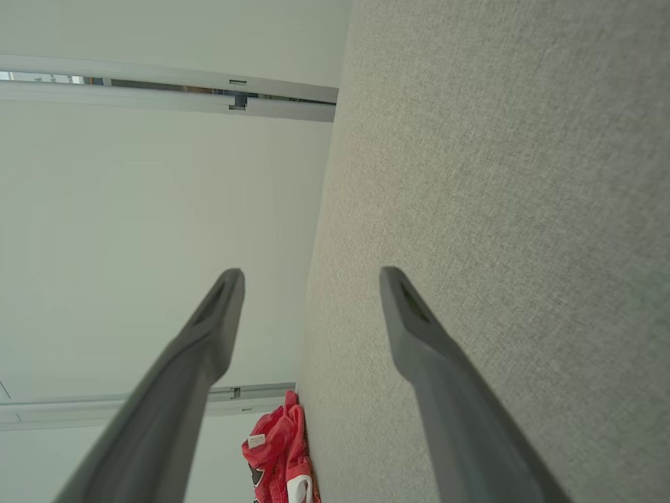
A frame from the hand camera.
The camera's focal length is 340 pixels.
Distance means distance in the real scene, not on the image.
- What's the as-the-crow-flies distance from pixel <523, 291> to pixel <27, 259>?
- about 108.7cm
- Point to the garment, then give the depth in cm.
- <280, 454>, 54.4cm
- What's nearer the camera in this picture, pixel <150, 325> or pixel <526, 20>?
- pixel <526, 20>
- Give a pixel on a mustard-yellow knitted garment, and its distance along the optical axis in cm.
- I can't spot any mustard-yellow knitted garment.
